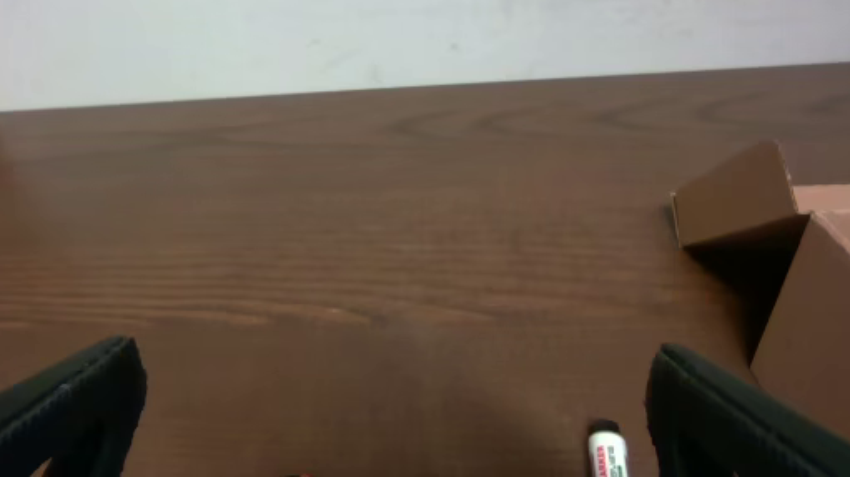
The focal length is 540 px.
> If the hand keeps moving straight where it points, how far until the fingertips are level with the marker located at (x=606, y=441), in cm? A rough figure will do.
9 centimeters ahead.
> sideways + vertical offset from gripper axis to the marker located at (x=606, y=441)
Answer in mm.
It's 96 millimeters to the right and 137 millimeters down.
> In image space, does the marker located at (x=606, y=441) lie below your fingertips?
Yes.
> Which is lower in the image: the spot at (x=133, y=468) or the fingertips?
In the image, the spot at (x=133, y=468) appears lower than the fingertips.
